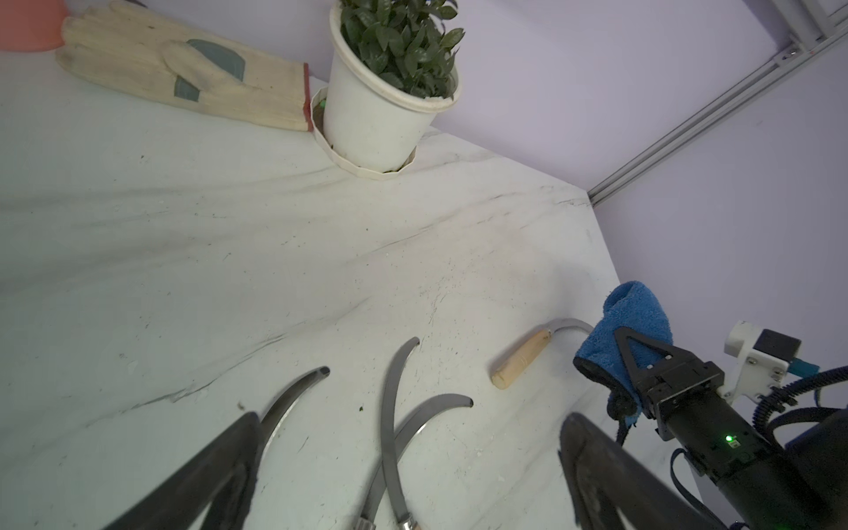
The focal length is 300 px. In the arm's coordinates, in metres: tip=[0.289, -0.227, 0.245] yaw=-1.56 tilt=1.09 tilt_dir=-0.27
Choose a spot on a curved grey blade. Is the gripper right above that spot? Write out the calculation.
Curved grey blade: at (445, 402)
Spot straight below the gripper: (299, 447)
Offset right in the picture ≈ 0.153 m
Offset up in the picture ≈ 0.043 m
Picture right, in the arm's axes = (cos(yaw), sin(yaw)) = (cos(-1.56), sin(-1.56)) = (0.011, -1.000)
Picture up, in the arm's axes = (-sin(yaw), cos(yaw)) = (1.000, 0.011)
Move = offset right × picture right + offset up × picture up = 0.153 × (0.011, -1.000) + 0.043 × (1.000, 0.011) = (0.045, -0.153) m
New position = tip + move = (0.289, -0.227) + (0.045, -0.153) = (0.334, -0.380) m
Distance to move = √(0.045² + (-0.153)²) = 0.159 m
Lined up (within 0.02 m)? 0.159 ≥ 0.02, so no
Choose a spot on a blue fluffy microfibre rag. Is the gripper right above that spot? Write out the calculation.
Blue fluffy microfibre rag: at (631, 306)
Spot straight below the gripper: (299, 447)
Offset right in the picture ≈ 0.363 m
Offset up in the picture ≈ 0.146 m
Picture right, in the arm's axes = (cos(yaw), sin(yaw)) = (cos(-1.56), sin(-1.56)) = (0.011, -1.000)
Picture up, in the arm's axes = (-sin(yaw), cos(yaw)) = (1.000, 0.011)
Move = offset right × picture right + offset up × picture up = 0.363 × (0.011, -1.000) + 0.146 × (1.000, 0.011) = (0.150, -0.361) m
New position = tip + move = (0.289, -0.227) + (0.150, -0.361) = (0.439, -0.588) m
Distance to move = √(0.150² + (-0.361)²) = 0.391 m
Lined up (within 0.02 m)? 0.391 ≥ 0.02, so no
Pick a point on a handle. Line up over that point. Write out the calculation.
Handle: at (528, 350)
Spot straight below the gripper: (299, 447)
Offset right in the picture ≈ 0.277 m
Offset up in the picture ≈ 0.109 m
Picture right, in the arm's axes = (cos(yaw), sin(yaw)) = (cos(-1.56), sin(-1.56)) = (0.011, -1.000)
Picture up, in the arm's axes = (-sin(yaw), cos(yaw)) = (1.000, 0.011)
Move = offset right × picture right + offset up × picture up = 0.277 × (0.011, -1.000) + 0.109 × (1.000, 0.011) = (0.112, -0.276) m
New position = tip + move = (0.289, -0.227) + (0.112, -0.276) = (0.401, -0.503) m
Distance to move = √(0.112² + (-0.276)²) = 0.298 m
Lined up already (within 0.02 m)? 0.298 ≥ 0.02, so no
